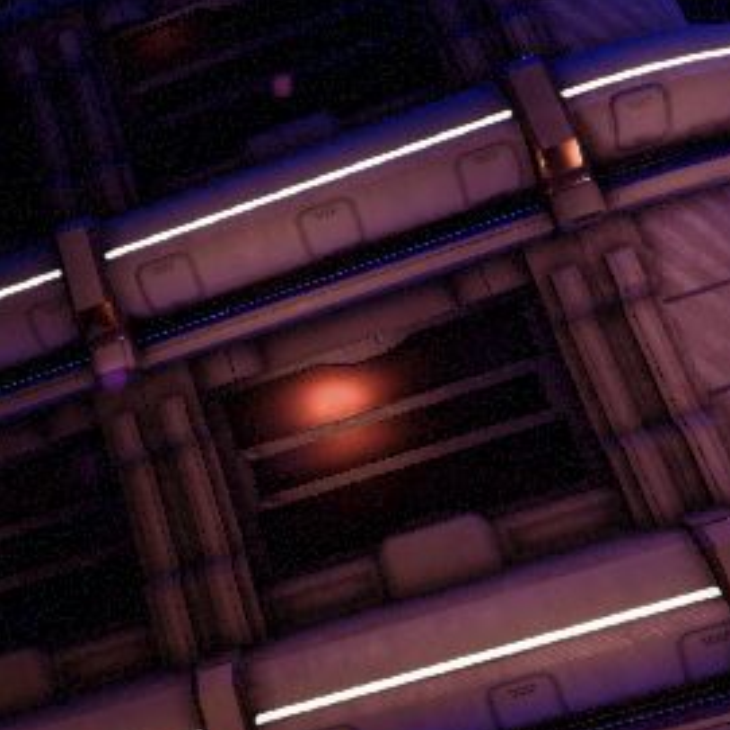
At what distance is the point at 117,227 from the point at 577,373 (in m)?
5.10

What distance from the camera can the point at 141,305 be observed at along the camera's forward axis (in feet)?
29.6

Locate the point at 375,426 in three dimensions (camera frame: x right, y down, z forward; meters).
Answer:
(0.04, 0.61, 10.04)

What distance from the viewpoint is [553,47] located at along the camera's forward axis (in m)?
9.93

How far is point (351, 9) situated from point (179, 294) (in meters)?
4.23

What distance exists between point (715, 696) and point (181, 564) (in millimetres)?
5121

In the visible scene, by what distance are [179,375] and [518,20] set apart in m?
5.51

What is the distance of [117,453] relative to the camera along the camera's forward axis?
960 centimetres

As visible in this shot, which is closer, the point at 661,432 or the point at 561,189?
the point at 561,189

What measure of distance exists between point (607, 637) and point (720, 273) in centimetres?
399

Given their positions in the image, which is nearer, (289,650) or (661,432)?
(289,650)

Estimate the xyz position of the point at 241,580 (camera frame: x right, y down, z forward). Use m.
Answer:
(-1.38, 2.18, 9.51)

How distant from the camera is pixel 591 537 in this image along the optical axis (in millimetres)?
9706

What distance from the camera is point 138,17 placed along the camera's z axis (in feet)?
33.0

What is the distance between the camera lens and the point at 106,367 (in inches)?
351

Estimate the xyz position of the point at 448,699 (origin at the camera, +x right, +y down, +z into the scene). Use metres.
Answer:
(0.63, 2.87, 8.63)

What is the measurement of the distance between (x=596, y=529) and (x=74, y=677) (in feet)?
18.9

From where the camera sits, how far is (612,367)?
9596 mm

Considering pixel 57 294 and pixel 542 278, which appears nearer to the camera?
pixel 57 294

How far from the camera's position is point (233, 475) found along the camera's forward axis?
391 inches

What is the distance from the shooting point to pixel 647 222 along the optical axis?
9863 mm
